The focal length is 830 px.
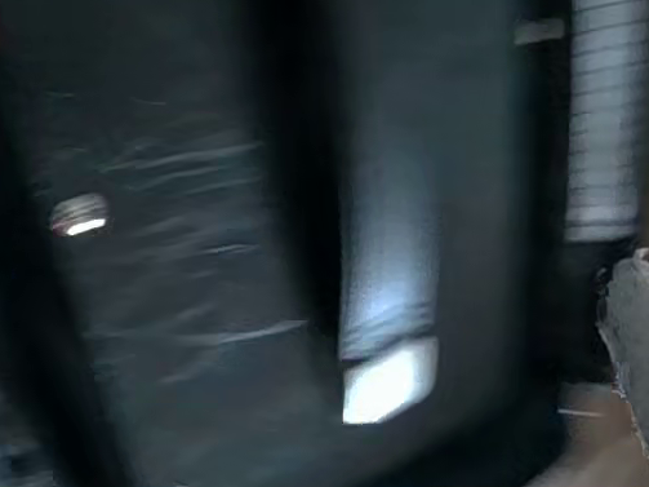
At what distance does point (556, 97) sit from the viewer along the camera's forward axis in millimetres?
281

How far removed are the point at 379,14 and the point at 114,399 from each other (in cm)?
12.1

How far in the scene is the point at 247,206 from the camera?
0.704ft

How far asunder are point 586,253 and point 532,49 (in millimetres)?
75

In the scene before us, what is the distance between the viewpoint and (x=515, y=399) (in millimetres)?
316

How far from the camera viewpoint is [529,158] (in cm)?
28.7

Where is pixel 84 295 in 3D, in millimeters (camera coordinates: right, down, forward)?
(-59, 13, 198)

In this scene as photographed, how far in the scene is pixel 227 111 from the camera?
0.20 meters

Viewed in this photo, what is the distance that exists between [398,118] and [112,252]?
0.09m

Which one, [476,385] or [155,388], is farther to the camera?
[476,385]

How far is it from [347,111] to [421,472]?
0.13 metres

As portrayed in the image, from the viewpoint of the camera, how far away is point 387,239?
0.809 feet

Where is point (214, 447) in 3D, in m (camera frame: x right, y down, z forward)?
(-0.032, 0.059, 0.235)

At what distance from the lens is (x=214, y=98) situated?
0.20 m

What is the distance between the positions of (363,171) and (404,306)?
0.05 m

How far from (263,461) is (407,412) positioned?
0.06 meters

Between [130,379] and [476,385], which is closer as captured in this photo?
[130,379]

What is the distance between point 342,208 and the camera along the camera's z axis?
0.759 ft

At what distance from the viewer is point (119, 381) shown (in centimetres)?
21.0

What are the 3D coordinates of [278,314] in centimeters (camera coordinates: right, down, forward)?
(-1.4, 2.0, 23.1)
